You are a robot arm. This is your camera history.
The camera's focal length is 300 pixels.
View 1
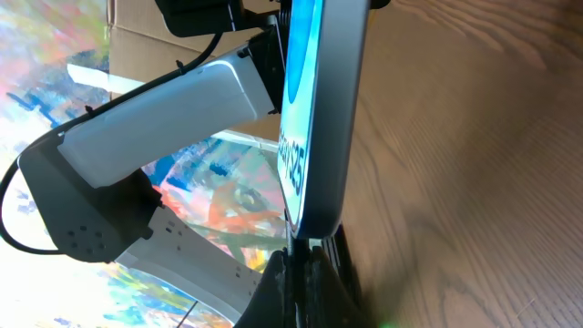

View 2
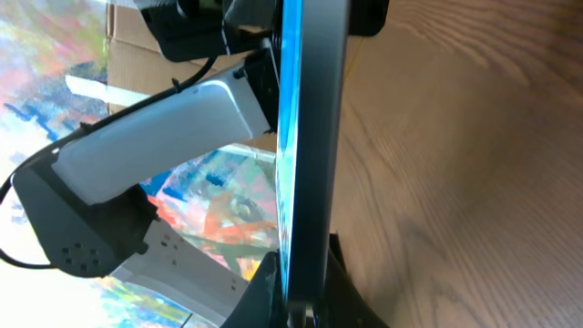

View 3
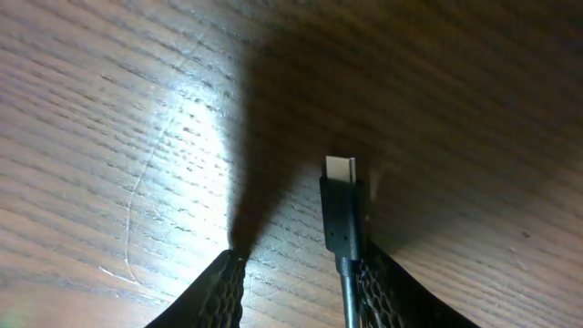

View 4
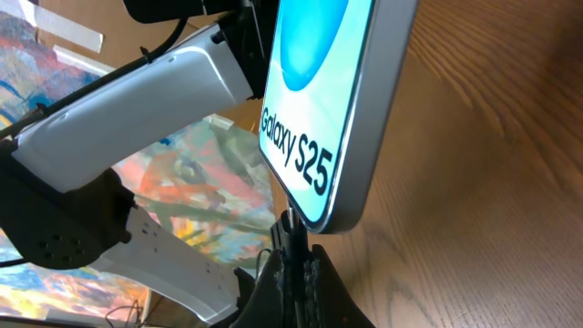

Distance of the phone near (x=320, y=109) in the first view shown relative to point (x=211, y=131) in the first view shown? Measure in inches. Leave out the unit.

8.8

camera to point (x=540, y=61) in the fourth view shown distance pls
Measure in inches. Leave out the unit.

13.0

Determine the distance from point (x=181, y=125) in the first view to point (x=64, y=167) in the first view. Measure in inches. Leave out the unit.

4.7

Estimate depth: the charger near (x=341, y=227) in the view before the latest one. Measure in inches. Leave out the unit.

3.4

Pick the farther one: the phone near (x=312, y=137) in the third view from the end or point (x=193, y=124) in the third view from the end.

point (x=193, y=124) in the third view from the end

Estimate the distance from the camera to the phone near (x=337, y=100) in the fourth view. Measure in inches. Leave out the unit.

2.1

